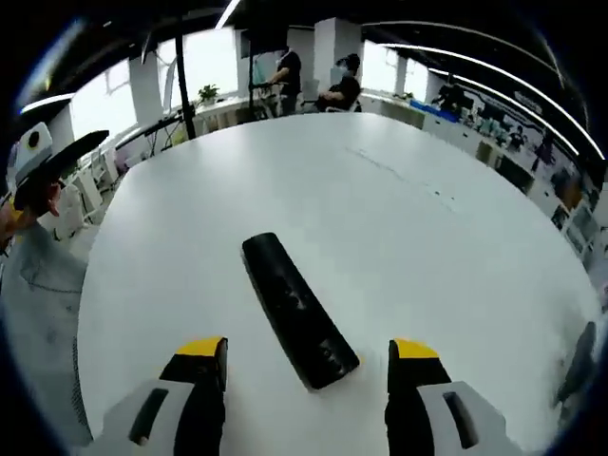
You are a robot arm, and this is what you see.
Is the surface at (244, 266) less than 0.1 meters from the camera? Return a boolean.
Answer: False
Calculate the distance from the surface at (380, 167) to the surface at (153, 248). [m]
Answer: Approx. 0.40 meters.
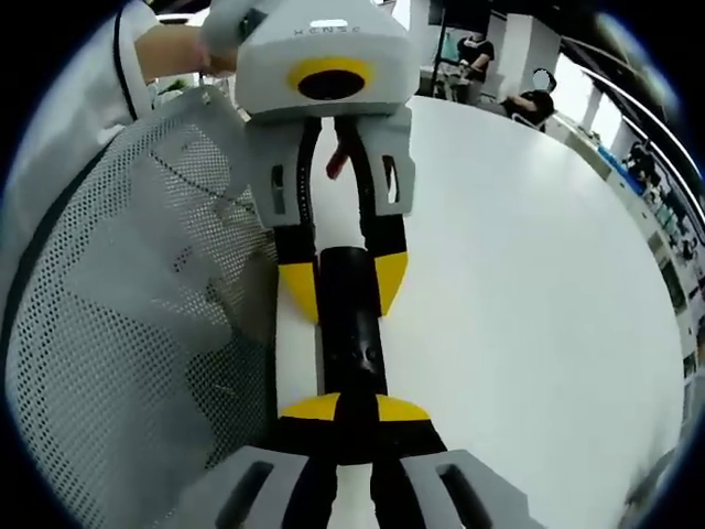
Is the surface at (308, 301) less than 0.3 meters from the camera? Return a boolean.
Answer: True
Calculate the distance from the surface at (308, 301) to the surface at (411, 411). [m]
Answer: Approx. 0.09 meters.
